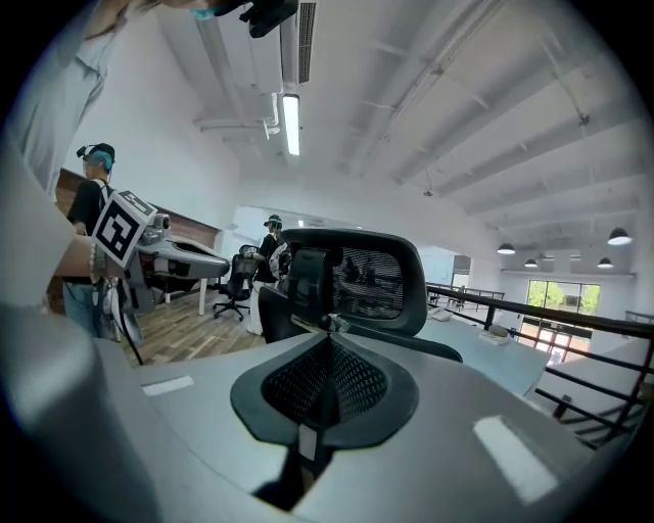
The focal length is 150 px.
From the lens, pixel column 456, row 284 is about 433 cm away.
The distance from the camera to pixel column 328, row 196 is 350 cm.
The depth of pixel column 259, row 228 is 383 cm.
